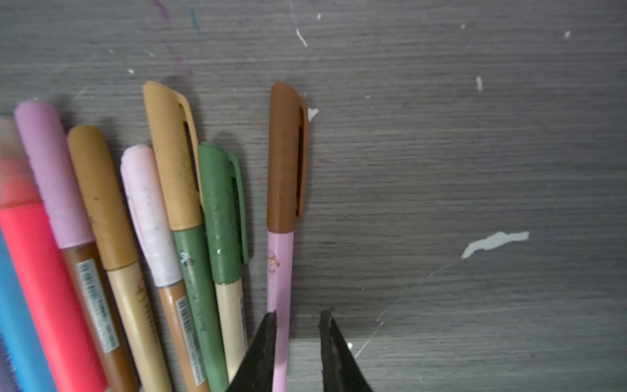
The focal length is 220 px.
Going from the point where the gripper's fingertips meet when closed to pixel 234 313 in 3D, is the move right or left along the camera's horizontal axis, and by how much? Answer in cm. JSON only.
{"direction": "left", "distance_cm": 3.1}

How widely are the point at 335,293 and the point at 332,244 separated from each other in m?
0.02

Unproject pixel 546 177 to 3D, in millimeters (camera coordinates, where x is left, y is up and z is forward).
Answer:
(-117, 9, 105)

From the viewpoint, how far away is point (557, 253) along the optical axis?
109mm

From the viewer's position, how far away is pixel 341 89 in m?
0.10

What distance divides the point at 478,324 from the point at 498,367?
27mm

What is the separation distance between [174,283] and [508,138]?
0.547 ft

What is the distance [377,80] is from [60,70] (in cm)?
14.2

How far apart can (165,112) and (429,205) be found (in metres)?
0.12

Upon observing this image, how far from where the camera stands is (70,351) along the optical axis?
4.02 inches

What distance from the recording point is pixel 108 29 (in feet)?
0.32

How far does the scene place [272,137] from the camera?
91 mm

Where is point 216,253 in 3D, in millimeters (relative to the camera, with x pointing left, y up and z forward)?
(38, -23, 99)

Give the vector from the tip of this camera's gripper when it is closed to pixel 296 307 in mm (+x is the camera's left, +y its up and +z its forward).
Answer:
(2, -2, 19)

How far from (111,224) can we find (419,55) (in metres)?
0.15

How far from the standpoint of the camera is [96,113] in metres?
0.10

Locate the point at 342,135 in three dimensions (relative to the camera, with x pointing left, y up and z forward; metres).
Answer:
(-0.019, 0.027, 0.102)

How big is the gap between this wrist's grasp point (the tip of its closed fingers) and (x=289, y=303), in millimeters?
14

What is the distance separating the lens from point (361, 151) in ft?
0.34

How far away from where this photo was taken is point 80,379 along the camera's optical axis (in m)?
0.10

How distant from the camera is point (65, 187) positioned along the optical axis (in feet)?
0.31

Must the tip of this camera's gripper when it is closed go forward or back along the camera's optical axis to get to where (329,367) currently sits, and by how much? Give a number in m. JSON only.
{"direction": "back", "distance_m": 0.024}
